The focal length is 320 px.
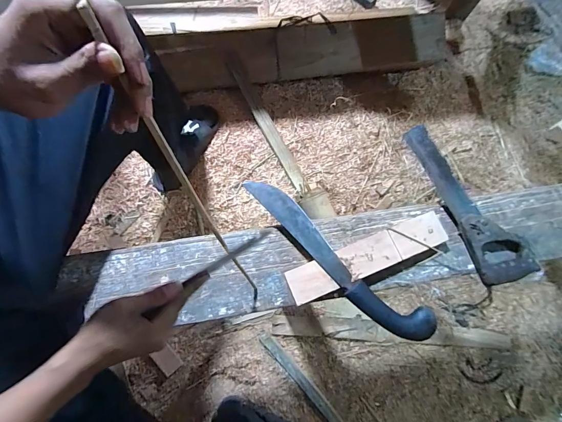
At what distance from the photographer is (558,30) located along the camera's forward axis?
666 millimetres

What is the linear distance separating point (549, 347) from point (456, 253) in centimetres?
83.3

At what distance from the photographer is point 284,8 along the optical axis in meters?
1.31

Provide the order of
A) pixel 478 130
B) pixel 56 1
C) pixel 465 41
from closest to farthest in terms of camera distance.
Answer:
pixel 56 1 → pixel 478 130 → pixel 465 41

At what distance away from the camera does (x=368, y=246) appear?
1.710 feet

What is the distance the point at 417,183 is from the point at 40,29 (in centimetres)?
101.1

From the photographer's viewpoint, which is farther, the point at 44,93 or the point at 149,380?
the point at 149,380

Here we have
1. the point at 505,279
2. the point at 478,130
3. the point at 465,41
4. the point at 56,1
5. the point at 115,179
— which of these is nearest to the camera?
the point at 56,1

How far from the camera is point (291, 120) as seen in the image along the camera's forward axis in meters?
0.97

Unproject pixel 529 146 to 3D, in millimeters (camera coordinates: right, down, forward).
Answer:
(944, -246, 1223)

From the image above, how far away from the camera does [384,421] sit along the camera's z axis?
95.6 cm

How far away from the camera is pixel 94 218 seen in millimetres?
917

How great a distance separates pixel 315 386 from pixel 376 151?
744 millimetres

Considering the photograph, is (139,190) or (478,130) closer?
(139,190)

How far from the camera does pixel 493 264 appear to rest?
54.0cm

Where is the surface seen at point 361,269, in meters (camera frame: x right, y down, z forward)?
(0.127, 0.092, 0.510)

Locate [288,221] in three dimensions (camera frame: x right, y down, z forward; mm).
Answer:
(12, 17, 519)

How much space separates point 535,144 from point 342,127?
0.82 meters

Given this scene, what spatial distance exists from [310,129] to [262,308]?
2.068 feet

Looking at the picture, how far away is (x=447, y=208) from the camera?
0.57 meters

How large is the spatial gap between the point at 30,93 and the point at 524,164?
56.65 inches

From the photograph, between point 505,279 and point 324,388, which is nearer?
point 505,279

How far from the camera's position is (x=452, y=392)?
977 mm
